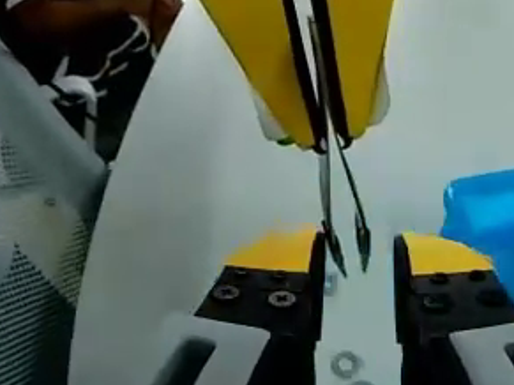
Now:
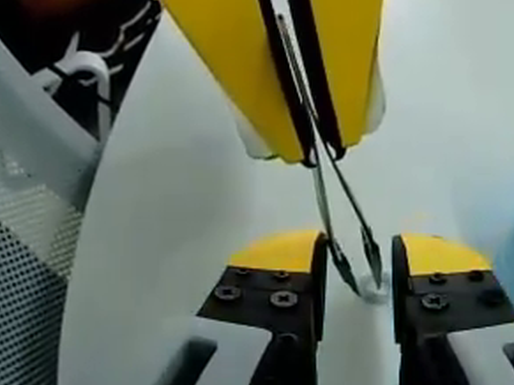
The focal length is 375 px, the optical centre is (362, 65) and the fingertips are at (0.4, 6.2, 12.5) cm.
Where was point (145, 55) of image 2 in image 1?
[155, 68]
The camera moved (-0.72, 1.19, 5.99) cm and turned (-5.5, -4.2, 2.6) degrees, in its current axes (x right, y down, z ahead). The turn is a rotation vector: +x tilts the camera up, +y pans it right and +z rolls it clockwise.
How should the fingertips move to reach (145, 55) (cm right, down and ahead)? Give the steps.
In image 1: (155, 68)
Lens distortion: too large to triangulate
Estimated depth ≈ 26.0 cm
Right of the camera ≈ -17.1 cm
Down from the camera ≈ -0.8 cm
Offset = (right, down, depth) − fingertips = (-17.1, -0.8, 26.0) − (0.4, 6.2, 12.5) = (-17.5, -7.0, 13.5) cm
Is that point where the fingertips would close? no
